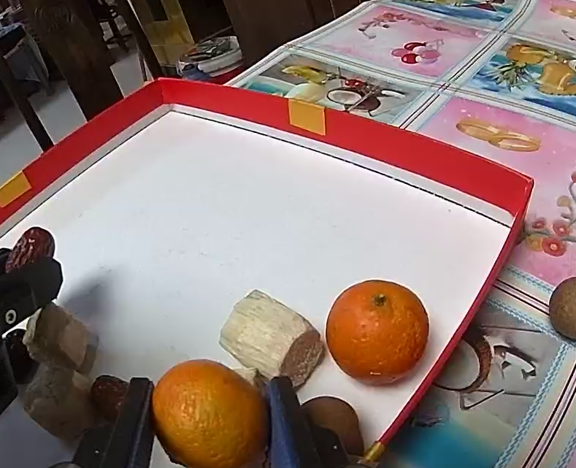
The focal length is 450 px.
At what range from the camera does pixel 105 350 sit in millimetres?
170

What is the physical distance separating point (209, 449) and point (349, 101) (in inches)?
10.03

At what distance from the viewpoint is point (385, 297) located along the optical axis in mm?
130

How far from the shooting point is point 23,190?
25.3 centimetres

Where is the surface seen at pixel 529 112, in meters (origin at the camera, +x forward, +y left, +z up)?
(0.255, -0.159, 0.081)

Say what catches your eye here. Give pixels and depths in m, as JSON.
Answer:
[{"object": "red-rimmed tray", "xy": [394, 142], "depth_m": 0.207}]

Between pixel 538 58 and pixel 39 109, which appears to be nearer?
pixel 538 58

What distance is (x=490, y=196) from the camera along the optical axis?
7.23 inches

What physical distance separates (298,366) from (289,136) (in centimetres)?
15.0

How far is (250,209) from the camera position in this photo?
0.719 feet

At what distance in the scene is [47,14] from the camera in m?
0.915

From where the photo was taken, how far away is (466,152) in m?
0.182

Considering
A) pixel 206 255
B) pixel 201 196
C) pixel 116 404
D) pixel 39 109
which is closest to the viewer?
pixel 116 404

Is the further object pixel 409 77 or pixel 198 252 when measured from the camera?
pixel 409 77

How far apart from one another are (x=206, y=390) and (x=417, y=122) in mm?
224

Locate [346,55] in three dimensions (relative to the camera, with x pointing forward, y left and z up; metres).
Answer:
(0.352, -0.052, 0.147)

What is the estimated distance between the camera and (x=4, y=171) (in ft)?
7.710
